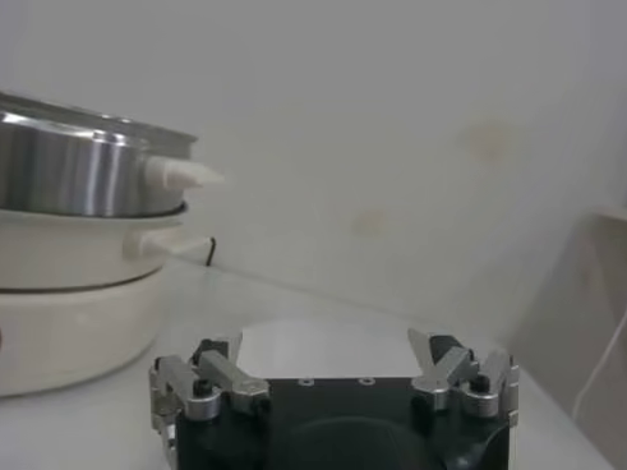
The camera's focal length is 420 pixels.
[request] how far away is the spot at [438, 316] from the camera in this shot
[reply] About 727 millimetres
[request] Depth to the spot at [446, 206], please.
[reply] About 697 millimetres
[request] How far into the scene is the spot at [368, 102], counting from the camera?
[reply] About 673 millimetres
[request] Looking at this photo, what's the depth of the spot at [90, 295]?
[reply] About 326 millimetres
